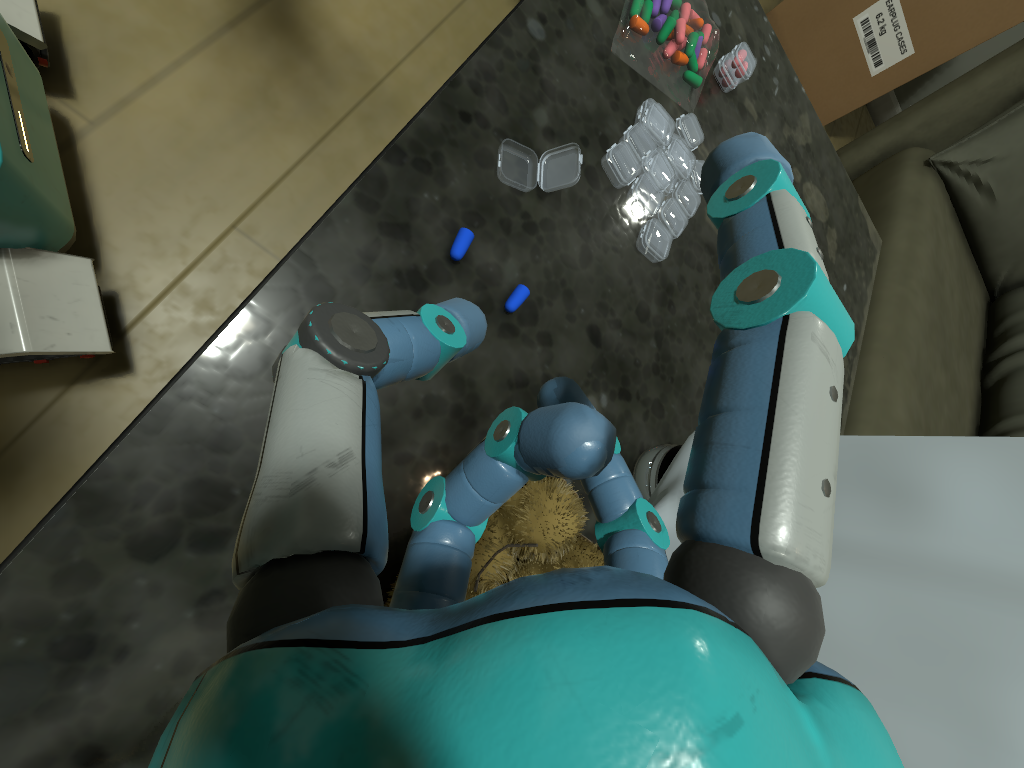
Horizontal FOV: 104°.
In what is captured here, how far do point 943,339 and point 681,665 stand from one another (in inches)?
60.58

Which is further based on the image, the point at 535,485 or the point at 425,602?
the point at 535,485

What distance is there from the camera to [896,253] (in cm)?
105.2

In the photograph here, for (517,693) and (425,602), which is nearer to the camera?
(517,693)

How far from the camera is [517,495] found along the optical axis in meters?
0.249

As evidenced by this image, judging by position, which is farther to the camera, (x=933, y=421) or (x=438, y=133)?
(x=933, y=421)

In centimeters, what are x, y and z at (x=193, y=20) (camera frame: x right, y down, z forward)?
(-45.5, -52.0, 57.7)

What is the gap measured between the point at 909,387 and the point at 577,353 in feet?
3.312

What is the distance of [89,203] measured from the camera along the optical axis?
50.7cm

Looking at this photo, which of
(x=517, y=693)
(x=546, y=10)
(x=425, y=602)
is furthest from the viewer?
(x=546, y=10)

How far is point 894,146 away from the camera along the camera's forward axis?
128.0 cm

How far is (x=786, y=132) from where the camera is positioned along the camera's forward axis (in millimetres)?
593

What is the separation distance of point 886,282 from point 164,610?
1.433 metres

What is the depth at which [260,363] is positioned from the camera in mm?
231

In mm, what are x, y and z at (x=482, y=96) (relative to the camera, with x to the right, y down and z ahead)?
(-24, -229, 322)

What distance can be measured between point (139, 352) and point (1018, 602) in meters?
0.791

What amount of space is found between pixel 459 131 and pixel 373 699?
0.354 m

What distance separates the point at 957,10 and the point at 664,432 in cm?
186.0

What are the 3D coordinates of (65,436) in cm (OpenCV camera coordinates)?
(-53.2, 6.3, 48.1)

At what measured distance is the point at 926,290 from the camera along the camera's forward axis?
102.5 cm

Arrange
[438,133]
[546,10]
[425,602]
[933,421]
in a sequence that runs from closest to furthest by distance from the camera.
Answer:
[425,602] → [438,133] → [546,10] → [933,421]

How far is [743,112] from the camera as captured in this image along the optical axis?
0.533 m

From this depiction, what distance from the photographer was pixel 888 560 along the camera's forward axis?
8.03 inches
